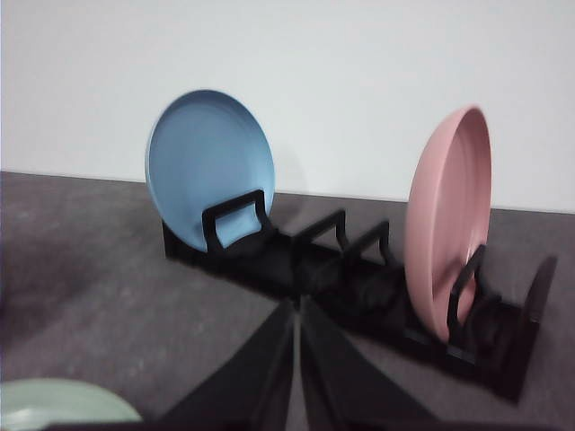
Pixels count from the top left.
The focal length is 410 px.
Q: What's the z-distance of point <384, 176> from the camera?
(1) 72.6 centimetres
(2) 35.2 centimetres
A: (1) 72.6 centimetres
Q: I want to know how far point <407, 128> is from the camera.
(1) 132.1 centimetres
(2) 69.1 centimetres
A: (2) 69.1 centimetres
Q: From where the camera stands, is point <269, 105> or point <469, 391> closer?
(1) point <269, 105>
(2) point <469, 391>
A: (2) point <469, 391>
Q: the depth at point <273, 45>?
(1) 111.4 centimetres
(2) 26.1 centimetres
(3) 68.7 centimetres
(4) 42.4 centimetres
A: (3) 68.7 centimetres
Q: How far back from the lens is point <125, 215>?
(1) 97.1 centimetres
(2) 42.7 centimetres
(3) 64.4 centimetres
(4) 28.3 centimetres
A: (3) 64.4 centimetres
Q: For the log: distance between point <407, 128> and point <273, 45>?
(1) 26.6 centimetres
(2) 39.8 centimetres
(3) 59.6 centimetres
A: (1) 26.6 centimetres
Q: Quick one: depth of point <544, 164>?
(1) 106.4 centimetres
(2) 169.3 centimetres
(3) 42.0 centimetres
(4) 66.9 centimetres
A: (4) 66.9 centimetres
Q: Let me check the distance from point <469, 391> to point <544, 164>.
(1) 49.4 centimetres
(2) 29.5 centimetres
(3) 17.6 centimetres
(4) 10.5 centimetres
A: (1) 49.4 centimetres
